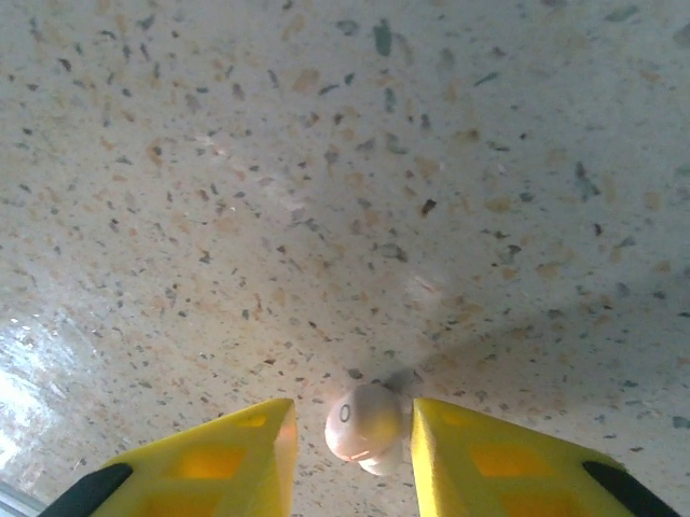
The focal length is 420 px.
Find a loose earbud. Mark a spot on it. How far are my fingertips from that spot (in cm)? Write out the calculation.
Where the fingertips would meet: pixel (352, 419), depth: about 9.3 cm
Loose earbud: pixel (366, 422), depth: about 9.7 cm
Ahead = object depth - fingertip depth = 9.7 - 9.3 = 0.4 cm
Right of the fingertips: about 0.3 cm
Down from the fingertips: about 0.2 cm
Total distance = sqrt(ahead^2 + right^2 + down^2) = sqrt(0.4^2 + 0.3^2 + 0.2^2) = 0.5 cm
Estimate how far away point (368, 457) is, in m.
0.10
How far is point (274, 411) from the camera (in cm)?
8.2
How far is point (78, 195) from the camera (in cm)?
9.9
